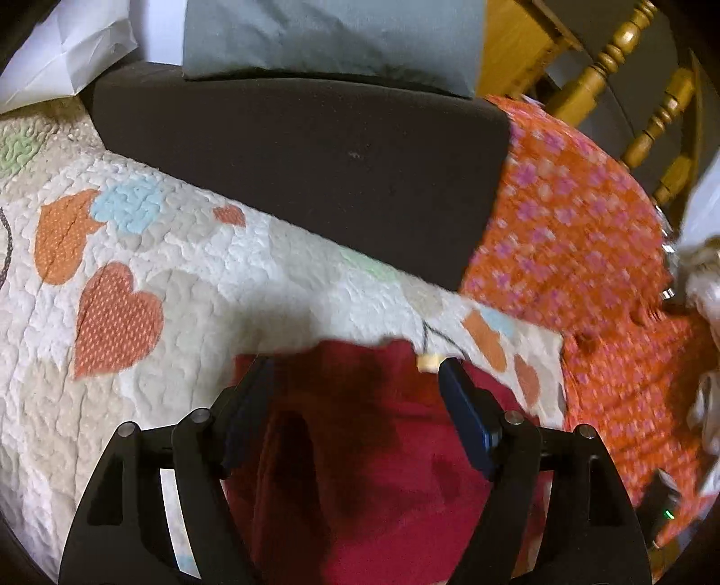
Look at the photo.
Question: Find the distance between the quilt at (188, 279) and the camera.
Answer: 8.2 in

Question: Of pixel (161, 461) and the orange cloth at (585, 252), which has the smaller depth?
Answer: Pixel (161, 461)

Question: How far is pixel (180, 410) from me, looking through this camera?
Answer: 6.3 in

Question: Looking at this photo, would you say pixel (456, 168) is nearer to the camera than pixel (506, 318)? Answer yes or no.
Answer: Yes

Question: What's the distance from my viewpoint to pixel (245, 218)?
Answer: 11.2 in

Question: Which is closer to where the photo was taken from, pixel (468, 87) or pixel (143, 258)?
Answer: Pixel (143, 258)

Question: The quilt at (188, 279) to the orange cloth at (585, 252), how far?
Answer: 22.1 in

